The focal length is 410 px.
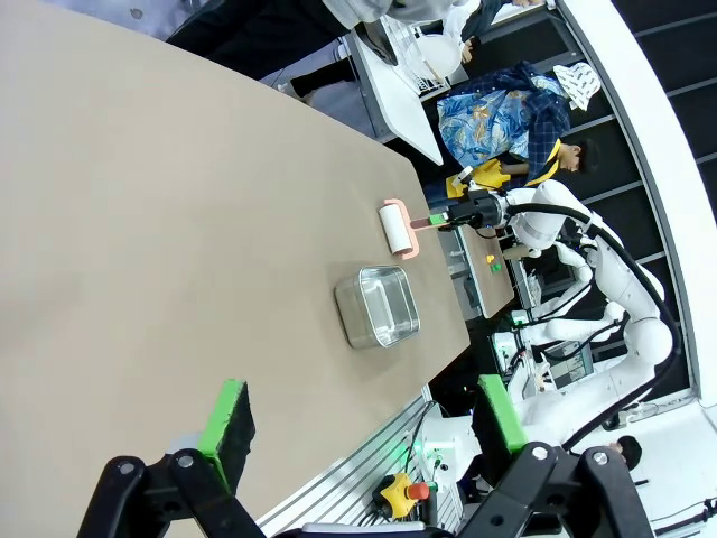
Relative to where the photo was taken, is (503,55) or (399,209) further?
(503,55)

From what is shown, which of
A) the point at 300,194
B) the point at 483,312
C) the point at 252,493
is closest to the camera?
the point at 252,493

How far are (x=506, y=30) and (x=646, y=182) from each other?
7.834 feet

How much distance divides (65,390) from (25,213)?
0.15 m

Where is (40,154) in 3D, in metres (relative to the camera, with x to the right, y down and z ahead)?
(-0.282, -0.108, 0.273)

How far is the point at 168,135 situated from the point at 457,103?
163.1 cm

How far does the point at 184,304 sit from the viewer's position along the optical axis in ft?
1.25

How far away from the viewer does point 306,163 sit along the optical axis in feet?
2.21

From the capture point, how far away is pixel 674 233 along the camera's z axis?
332.7 cm

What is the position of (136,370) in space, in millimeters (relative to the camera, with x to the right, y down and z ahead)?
(-193, 83, 313)

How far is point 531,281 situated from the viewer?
13.364ft

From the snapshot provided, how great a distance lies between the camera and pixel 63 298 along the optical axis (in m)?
0.27

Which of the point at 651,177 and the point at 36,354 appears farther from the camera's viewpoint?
the point at 651,177

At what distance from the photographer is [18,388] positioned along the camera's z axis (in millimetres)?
214

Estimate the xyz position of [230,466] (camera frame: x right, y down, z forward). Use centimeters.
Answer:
(-3.9, 5.8, 11.1)

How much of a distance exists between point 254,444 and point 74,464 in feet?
0.66

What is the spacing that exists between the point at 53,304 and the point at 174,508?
0.850ft

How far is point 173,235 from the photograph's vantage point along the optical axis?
0.39 metres

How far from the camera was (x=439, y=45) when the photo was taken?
5.530ft

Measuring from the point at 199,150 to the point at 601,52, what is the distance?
4.77 meters

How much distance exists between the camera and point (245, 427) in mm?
133

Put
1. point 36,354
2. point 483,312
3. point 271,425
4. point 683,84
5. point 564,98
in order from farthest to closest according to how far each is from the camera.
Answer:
point 683,84 > point 483,312 > point 564,98 > point 271,425 > point 36,354

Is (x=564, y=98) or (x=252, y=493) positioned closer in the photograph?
(x=252, y=493)
